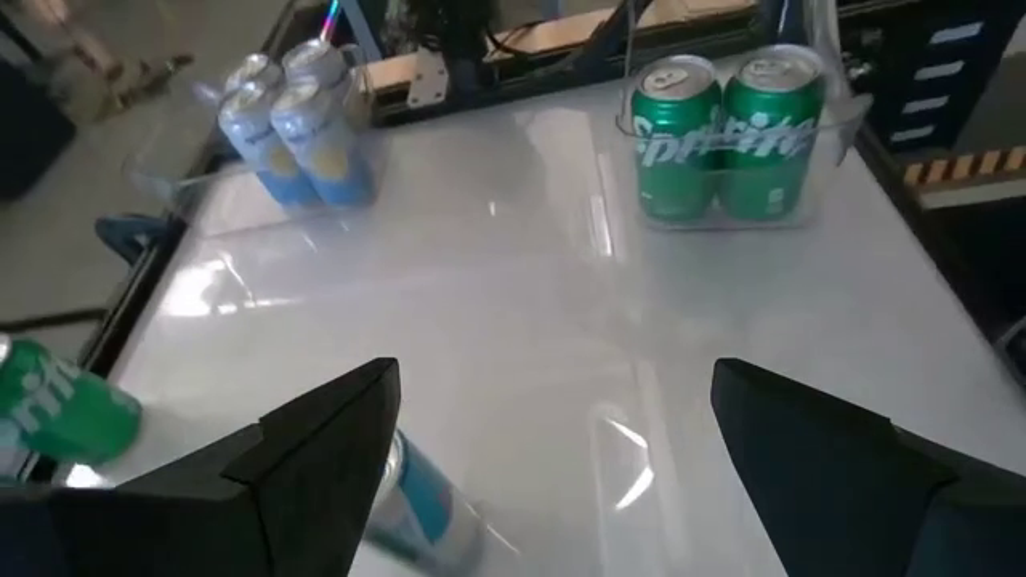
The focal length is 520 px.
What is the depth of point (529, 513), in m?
0.335
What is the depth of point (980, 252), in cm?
37.2
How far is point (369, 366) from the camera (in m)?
0.100
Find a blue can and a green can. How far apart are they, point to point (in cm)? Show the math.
Blue can: pixel (428, 500), depth: about 25.4 cm
Green can: pixel (56, 420), depth: about 38.3 cm
Offset across the image: about 29.9 cm
Depth offset = 38.3 - 25.4 = 12.9 cm
Distance = sqrt(offset across the image^2 + depth offset^2) = sqrt(29.9^2 + 12.9^2) = 32.6 cm
